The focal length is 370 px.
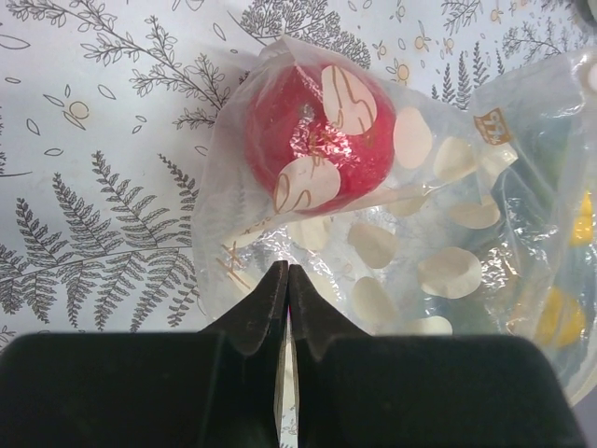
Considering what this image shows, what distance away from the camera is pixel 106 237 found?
18.0cm

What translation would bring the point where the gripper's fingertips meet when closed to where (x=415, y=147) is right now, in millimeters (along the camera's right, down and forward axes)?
(55, -52, 9)

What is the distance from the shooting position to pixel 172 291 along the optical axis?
0.677ft

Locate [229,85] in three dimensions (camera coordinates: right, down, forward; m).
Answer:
(-0.033, -0.074, 0.191)

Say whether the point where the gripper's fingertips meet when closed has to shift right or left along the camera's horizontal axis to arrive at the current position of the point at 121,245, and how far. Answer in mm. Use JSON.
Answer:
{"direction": "left", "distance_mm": 85}

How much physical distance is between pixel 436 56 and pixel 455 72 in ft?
0.089

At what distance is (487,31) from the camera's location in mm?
287

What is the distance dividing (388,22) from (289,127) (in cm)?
14.6

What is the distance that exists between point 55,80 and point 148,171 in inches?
2.09

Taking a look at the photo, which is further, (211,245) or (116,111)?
(211,245)

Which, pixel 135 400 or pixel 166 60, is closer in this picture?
pixel 135 400

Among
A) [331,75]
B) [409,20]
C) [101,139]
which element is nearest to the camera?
[331,75]

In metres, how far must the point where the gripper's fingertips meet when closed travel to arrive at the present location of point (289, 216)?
0.023

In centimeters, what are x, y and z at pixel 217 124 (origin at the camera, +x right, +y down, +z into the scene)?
(-3.9, -5.4, 19.2)

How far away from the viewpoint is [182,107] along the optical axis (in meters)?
0.182

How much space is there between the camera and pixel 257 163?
159mm

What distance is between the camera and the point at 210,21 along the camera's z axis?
17.8cm

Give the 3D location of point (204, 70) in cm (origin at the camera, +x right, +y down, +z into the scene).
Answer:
(-4.3, -7.9, 18.3)

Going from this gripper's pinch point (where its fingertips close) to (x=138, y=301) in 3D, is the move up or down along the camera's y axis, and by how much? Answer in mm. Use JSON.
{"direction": "down", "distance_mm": 22}

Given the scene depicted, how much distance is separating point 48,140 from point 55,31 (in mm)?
44

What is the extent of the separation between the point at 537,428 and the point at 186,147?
0.607 ft

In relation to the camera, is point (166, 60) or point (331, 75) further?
point (166, 60)

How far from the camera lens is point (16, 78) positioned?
0.477 ft

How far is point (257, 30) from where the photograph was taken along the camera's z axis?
0.627 ft

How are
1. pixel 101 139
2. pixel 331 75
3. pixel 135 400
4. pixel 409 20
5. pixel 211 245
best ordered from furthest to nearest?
pixel 409 20
pixel 211 245
pixel 101 139
pixel 331 75
pixel 135 400

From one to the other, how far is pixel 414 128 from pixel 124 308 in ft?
0.561

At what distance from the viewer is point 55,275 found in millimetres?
173
